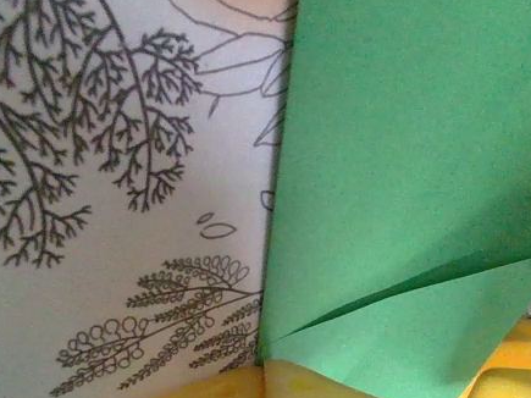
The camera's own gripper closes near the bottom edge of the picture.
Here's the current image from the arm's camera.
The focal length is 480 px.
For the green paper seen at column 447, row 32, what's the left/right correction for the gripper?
Right: 3.3 cm.
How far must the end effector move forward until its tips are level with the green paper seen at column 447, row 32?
2.1 cm.
